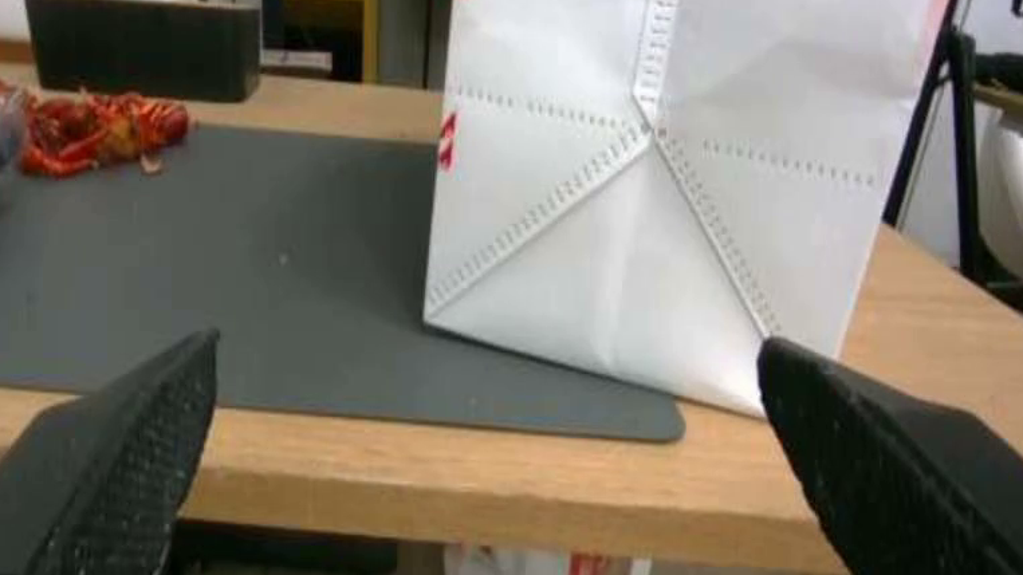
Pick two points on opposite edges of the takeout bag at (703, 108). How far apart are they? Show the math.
Physical size ≈ 19.8 cm
Endpoints: (445, 85), (906, 127)
Size in pixels = √((906 − 445)² + (127 − 85)²) = 463 px
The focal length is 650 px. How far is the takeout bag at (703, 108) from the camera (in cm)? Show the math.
Depth = focal length × physical size / size in pixels = 650 × 19.8 / 463 = 27.8 cm
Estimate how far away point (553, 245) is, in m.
0.326
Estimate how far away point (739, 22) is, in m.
0.277
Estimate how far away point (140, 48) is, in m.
0.707
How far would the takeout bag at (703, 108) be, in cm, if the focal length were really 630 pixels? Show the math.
Depth = focal length × physical size / size in pixels = 630 × 19.8 / 463 = 26.9 cm
